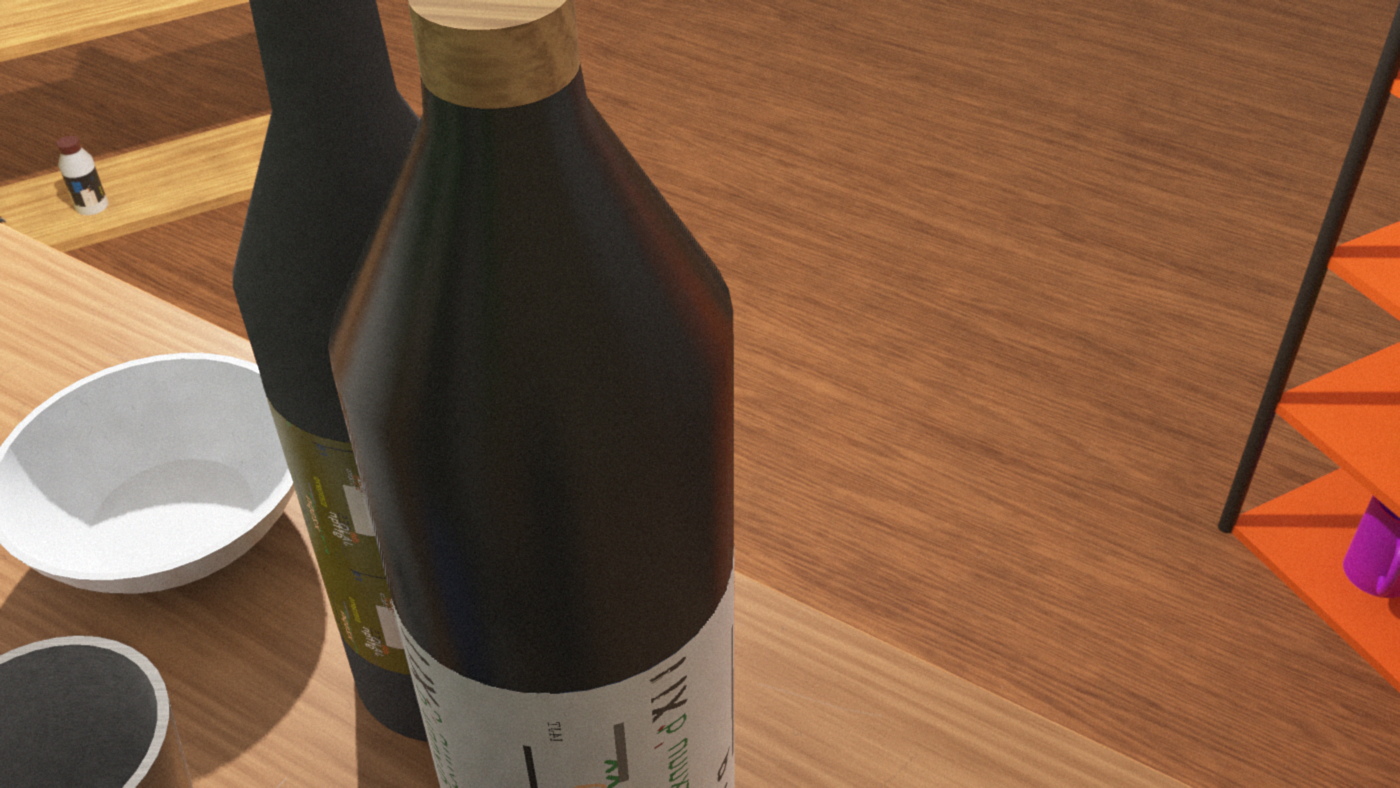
### ok so the surface at [415, 668] and the surface at [308, 517], which one is further away from the camera in this shot
surface at [308, 517]

### Give me the range from the camera to the bottle at pixel [544, 426]. Answer in centimetres. Leave out the unit.
28.2

### Depth of the bowl at pixel [144, 475] from the viewer, in centimetres? Leave out the unit.
59.9

### Work out how far the surface at [562, 776] is from the camera's viewpoint. Answer in centimetres. Leave out the unit.
36.1

### The surface at [485, 787] is it farther from camera than the surface at [1242, 582]? Yes or no?
No

### How far does the camera sit from the surface at [501, 118], in centimetres? Leave out the unit.
26.2

### What's the depth of the surface at [69, 642] in this frame, in centimetres? Leave out the unit.
41.3

